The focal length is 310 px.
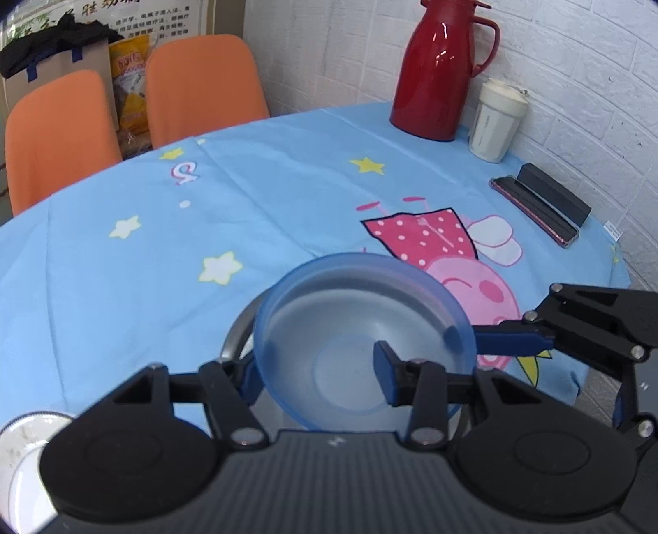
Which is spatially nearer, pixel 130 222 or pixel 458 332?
pixel 458 332

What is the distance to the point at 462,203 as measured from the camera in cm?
36.0

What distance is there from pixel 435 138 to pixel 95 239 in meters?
0.54

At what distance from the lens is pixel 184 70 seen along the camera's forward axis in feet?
2.07

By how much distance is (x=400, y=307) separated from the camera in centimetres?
15.2

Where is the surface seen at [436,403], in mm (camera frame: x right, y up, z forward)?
(25, -35, 73)

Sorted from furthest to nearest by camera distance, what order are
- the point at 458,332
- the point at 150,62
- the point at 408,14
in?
the point at 150,62
the point at 408,14
the point at 458,332

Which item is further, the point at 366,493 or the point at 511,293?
the point at 511,293

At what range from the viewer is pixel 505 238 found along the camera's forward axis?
312mm

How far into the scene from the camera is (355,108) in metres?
0.56

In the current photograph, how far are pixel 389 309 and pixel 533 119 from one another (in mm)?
518

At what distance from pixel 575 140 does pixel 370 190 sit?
39.8cm

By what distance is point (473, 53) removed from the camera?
1.299 ft

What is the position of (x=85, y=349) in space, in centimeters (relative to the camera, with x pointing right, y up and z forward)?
(-19.4, -5.9, 16.6)

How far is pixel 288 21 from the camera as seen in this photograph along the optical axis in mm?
756

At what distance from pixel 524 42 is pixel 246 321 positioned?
611 millimetres

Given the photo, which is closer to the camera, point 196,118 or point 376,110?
point 376,110

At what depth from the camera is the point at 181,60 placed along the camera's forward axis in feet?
2.01

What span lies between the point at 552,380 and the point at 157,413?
0.27 m

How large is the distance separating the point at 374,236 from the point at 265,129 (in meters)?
0.29

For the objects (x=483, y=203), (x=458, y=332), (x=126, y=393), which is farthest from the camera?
(x=483, y=203)

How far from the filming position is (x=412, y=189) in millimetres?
365

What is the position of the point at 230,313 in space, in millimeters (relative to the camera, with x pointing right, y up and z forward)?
(-80, -30, 213)
